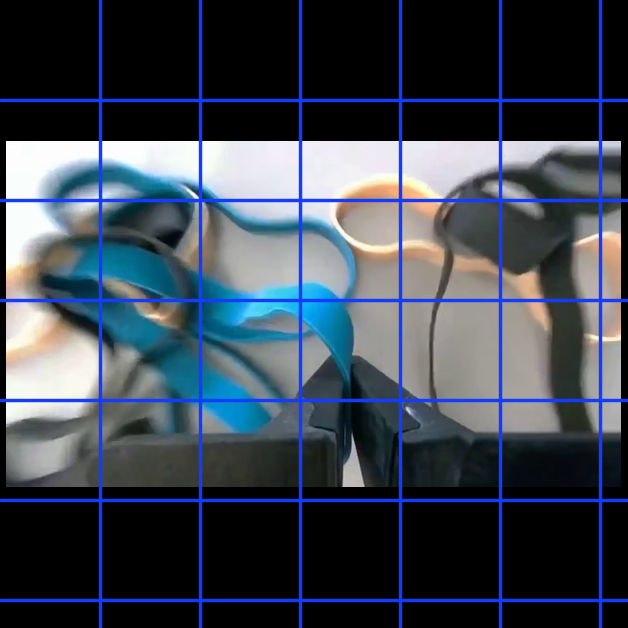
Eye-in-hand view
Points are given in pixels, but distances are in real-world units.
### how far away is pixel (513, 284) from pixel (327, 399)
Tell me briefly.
Estimated: 131 millimeters.

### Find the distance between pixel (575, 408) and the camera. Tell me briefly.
Estimated at 141 millimeters.

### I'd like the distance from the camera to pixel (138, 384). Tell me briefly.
145 millimeters, roughly.

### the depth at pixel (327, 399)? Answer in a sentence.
Pixel (327, 399) sits about 72 millimeters away.

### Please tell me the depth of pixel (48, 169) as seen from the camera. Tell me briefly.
169 millimeters.

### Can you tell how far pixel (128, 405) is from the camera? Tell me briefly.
Somewhere near 144 millimeters.

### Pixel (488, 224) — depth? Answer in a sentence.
The camera is 126 millimeters from pixel (488, 224).

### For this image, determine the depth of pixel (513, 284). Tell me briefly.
154 millimeters, roughly.

